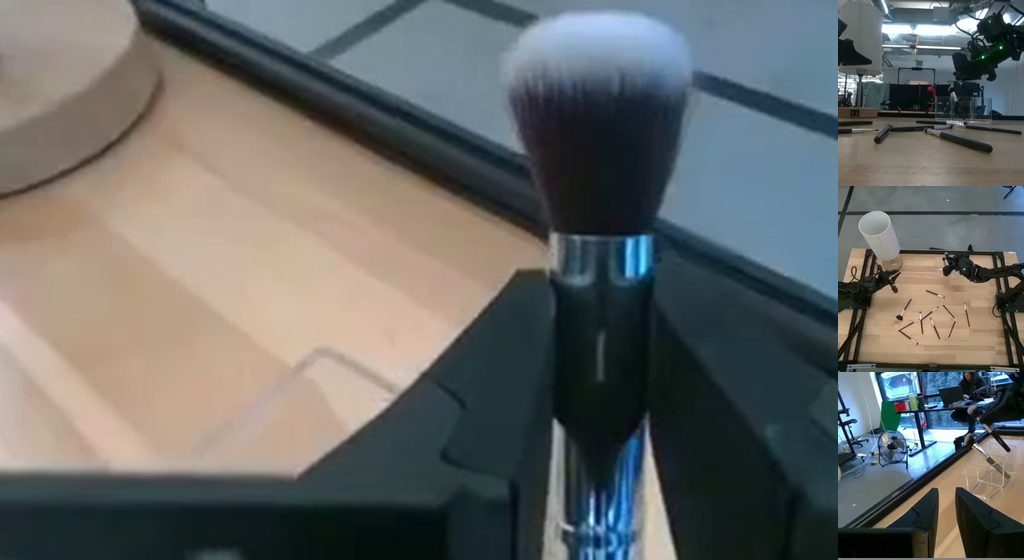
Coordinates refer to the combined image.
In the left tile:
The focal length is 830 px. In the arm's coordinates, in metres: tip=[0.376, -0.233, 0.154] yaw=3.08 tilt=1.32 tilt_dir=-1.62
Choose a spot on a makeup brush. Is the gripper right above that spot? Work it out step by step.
Makeup brush: at (593, 108)
Where the gripper would land: (595, 322)
Gap right in the image ~ 0.000 m
Gap up in the image ~ -0.002 m
Image right, in the arm's axes = (cos(yaw), sin(yaw)) = (cos(3.08), sin(3.08)) = (-0.998, 0.062)
Image up, in the arm's axes = (-sin(yaw), cos(yaw)) = (-0.062, -0.998)
Move = gap right * image right + gap up * image up = 0.000 * (-0.998, 0.062) + (-0.002) * (-0.062, -0.998) = (0.000, 0.002) m
Goal = tip + move = (0.376, -0.233) + (0.000, 0.002) = (0.376, -0.231) m
Length of the move = sqrt(0.000**2 + 0.002**2) = 0.002 m
Lined up (within 0.02 m)? 0.002 < 0.02, so yes
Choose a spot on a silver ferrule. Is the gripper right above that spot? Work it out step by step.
Silver ferrule: at (601, 277)
Where the gripper would land: (595, 322)
Gap right in the image ~ 0.001 m
Gap up in the image ~ -0.009 m, after correcting for the viewing angle (in raw pixels, the point is above the landing spot)
Image right, in the arm's axes = (cos(yaw), sin(yaw)) = (cos(3.08), sin(3.08)) = (-0.998, 0.062)
Image up, in the arm's axes = (-sin(yaw), cos(yaw)) = (-0.062, -0.998)
Move = gap right * image right + gap up * image up = 0.001 * (-0.998, 0.062) + (-0.009) * (-0.062, -0.998) = (0.000, 0.009) m
Goal = tip + move = (0.376, -0.233) + (0.000, 0.009) = (0.376, -0.224) m
Length of the move = sqrt(0.000**2 + 0.009**2) = 0.009 m
Lined up (within 0.02 m)? 0.009 < 0.02, so yes
